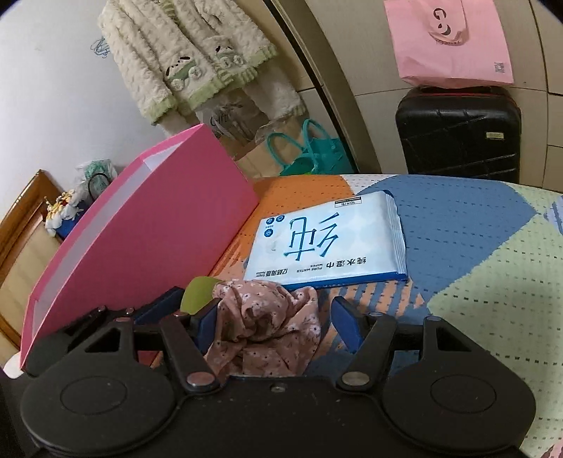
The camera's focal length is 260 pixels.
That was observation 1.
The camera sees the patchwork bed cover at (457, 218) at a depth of 156 mm.
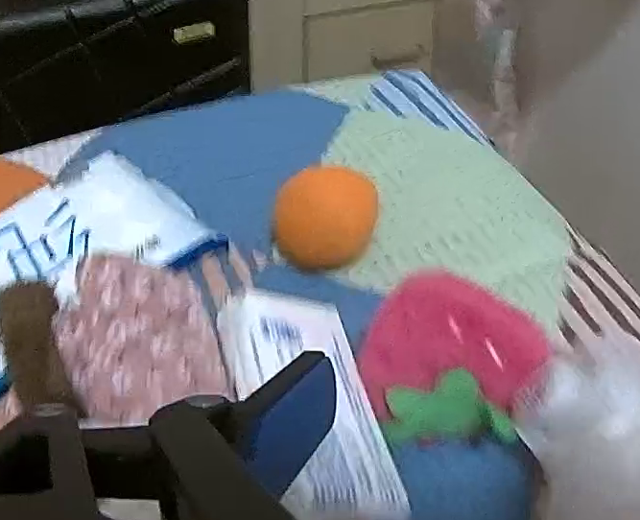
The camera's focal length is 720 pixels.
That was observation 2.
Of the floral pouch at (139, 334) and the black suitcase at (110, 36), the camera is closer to the floral pouch.
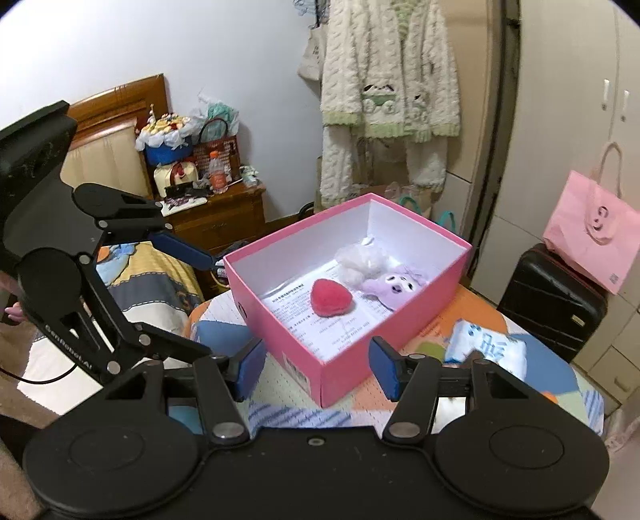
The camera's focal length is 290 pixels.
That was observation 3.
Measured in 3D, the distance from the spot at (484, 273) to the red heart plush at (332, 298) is 986 mm.
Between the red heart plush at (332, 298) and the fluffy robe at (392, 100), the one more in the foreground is the red heart plush.
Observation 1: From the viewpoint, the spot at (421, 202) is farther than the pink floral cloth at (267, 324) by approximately 41 mm.
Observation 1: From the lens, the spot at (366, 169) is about 1058 mm away.
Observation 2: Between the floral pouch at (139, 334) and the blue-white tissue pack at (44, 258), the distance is 100 mm.
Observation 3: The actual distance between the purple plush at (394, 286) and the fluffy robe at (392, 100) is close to 746 mm.
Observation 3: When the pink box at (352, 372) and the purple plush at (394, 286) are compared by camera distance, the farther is the purple plush.
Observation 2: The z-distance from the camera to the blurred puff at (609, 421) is 192 mm.
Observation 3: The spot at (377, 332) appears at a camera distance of 294 mm.
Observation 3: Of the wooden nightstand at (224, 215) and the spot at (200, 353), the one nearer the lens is the spot at (200, 353).
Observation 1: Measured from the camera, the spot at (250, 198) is 283 mm away.
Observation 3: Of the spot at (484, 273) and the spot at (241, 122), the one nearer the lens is the spot at (484, 273).
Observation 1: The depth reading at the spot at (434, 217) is 167 mm.
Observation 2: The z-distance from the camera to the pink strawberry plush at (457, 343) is 215 mm.
